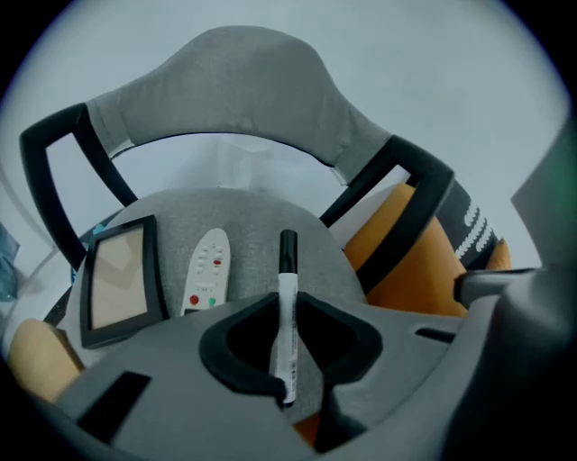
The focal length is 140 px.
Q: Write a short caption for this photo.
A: Robot gripper above a grey chair
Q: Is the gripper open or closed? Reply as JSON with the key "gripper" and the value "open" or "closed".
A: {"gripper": "closed"}
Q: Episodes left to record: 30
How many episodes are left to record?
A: 30 episodes
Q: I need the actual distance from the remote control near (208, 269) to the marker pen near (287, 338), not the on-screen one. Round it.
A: 10 cm
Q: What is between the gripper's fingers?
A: a black and white marker
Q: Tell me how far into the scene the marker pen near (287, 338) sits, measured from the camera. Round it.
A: 9 cm
